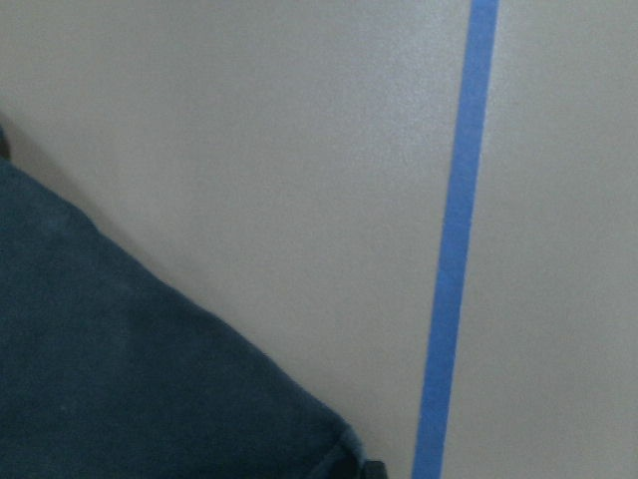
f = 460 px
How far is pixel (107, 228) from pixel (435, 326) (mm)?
126
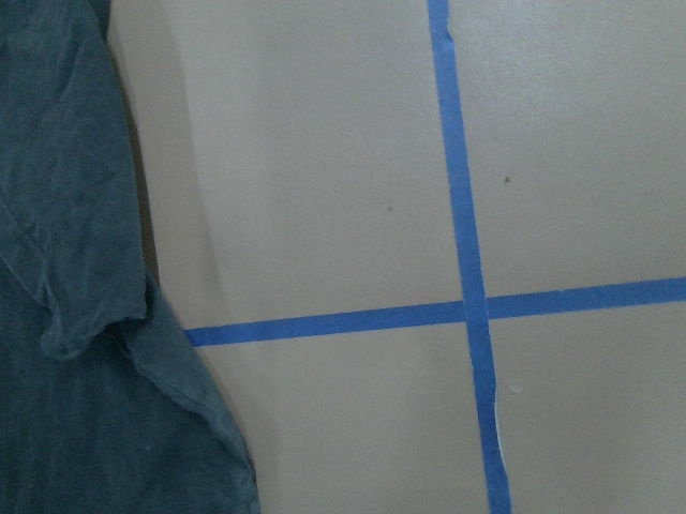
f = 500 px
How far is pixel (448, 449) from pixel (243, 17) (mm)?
240
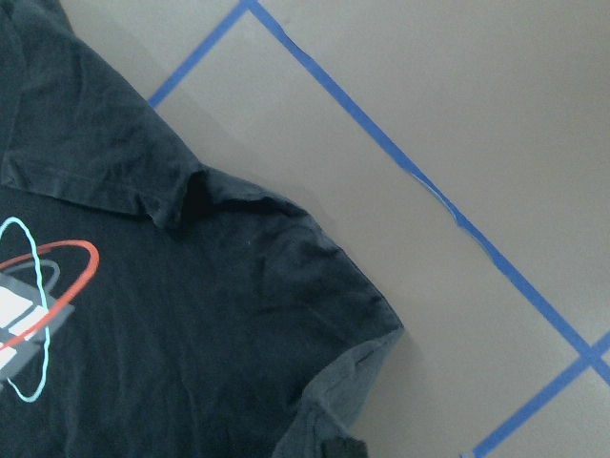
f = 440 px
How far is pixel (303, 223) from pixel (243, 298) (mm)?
80
